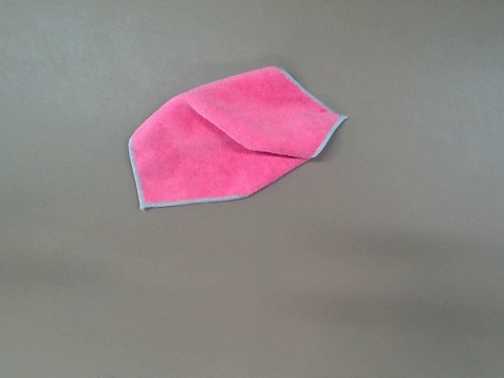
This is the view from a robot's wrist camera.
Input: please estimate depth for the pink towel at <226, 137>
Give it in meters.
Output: about 0.503 meters
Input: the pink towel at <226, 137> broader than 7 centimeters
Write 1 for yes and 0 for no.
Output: 1
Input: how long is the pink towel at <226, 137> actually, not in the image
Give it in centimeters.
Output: about 25.8 centimeters
